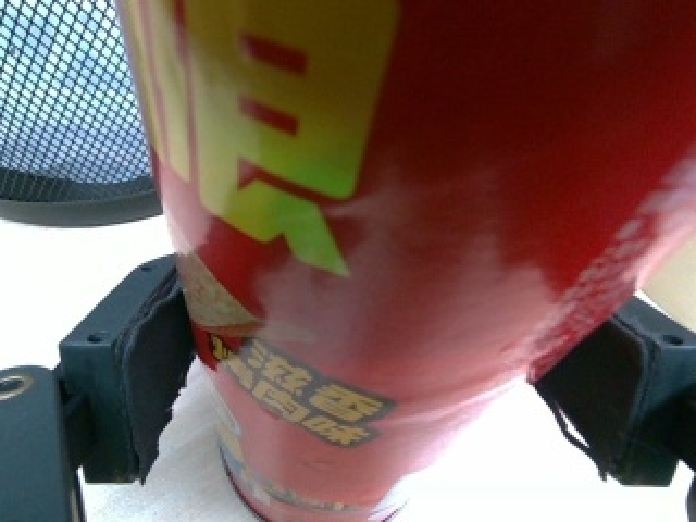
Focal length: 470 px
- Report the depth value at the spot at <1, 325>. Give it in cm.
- About 16.8 centimeters from the camera.
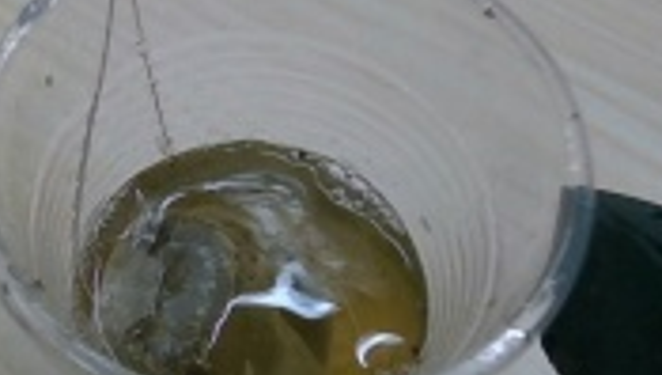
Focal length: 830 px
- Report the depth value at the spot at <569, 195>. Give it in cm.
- About 9.0 centimeters from the camera.
